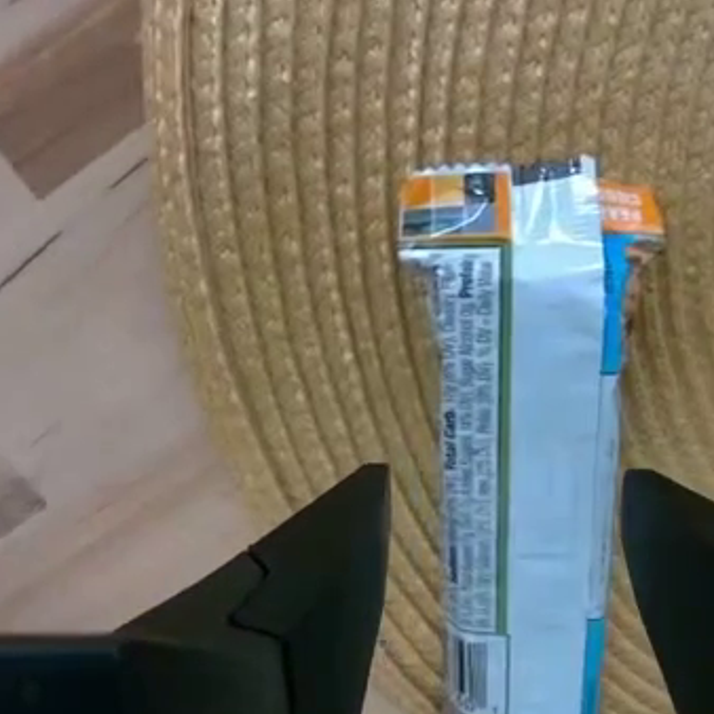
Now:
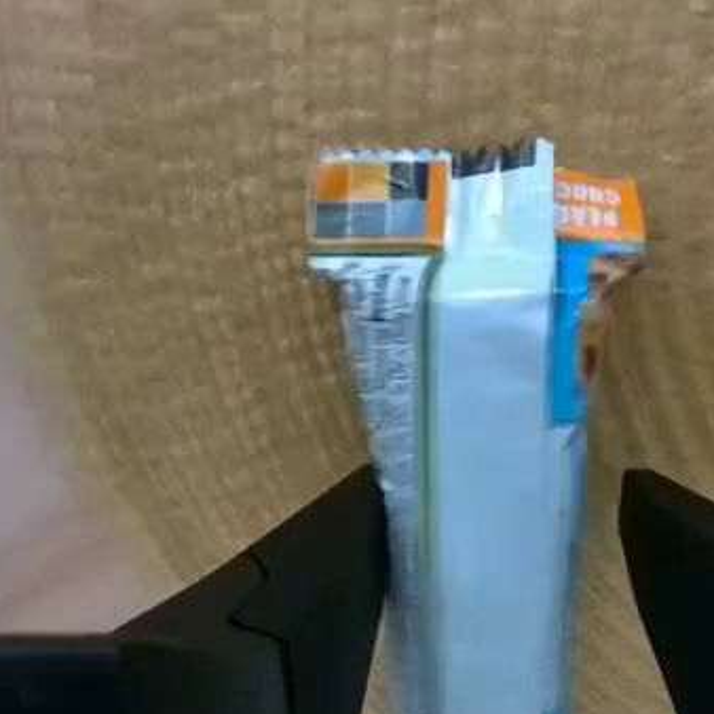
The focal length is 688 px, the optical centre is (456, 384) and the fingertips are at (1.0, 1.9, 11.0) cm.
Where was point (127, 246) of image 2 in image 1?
[267, 228]
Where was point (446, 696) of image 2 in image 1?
[507, 607]
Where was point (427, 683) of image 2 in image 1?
[495, 591]
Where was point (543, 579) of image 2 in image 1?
[594, 506]
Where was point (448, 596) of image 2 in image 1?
[513, 522]
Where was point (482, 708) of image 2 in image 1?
[538, 613]
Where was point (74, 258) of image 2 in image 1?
[226, 236]
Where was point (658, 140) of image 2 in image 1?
[692, 160]
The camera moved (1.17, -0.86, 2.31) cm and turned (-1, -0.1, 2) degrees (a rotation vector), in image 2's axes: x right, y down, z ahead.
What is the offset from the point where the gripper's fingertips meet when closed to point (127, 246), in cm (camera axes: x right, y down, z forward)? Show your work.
Same point in image 1: (267, 228)
Lens distortion: small
With the camera's turn undone = (267, 228) rotated by (1, 0.1, -2) degrees = (262, 222)
Disparity in x = 262 - 127 = 135 px
Pixels from centre = 262 - 456 = -194 px
Depth = (focal length · move right - pixels from centre · move ahead) / disparity = (688 · 1.17 - (-194) · 2.31) / 135 = (804.96 - (-448.14)) / 135 = 1253.1 / 135 = 9.3 cm
Right of the camera = (x - centre x) · depth / focal length = (127 - 456) · 9.3 / 688 = -4.4 cm
Down from the camera = (y - centre y) · depth / focal length = (246 - 384) · 9.3 / 688 = -1.9 cm
From the fingertips = (right, down, depth) - fingertips = (-4.4, -1.9, 9.3) - (1.0, 1.9, 11.0) = (-5.4, -3.8, -1.7) cm
Is that point where the fingertips would close? no
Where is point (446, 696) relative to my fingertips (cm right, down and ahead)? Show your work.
Same point in image 1: (507, 607)
Lens distortion: small
With the camera's turn undone = (507, 607) rotated by (1, 0.1, -2) degrees = (515, 592)
Disparity in y = 592 - 696 = -104 px
Pixels from centre = 592 - 384 = 208 px
Depth = (focal length · move down - pixels from centre · move ahead) / disparity = (688 · (-0.86) - 208 · 2.31) / (-104) = (-591.68 - 480.48) / (-104) = -1072.16 / (-104) = 10.3 cm
Right of the camera = (x - centre x) · depth / focal length = (446 - 456) · 10.3 / 688 = -0.1 cm
Down from the camera = (y - centre y) · depth / focal length = (696 - 384) · 10.3 / 688 = 4.7 cm
From the fingertips = (right, down, depth) - fingertips = (-0.1, 4.7, 10.3) - (1.0, 1.9, 11.0) = (-1.1, 2.8, -0.7) cm
Is that point where the fingertips would close? no
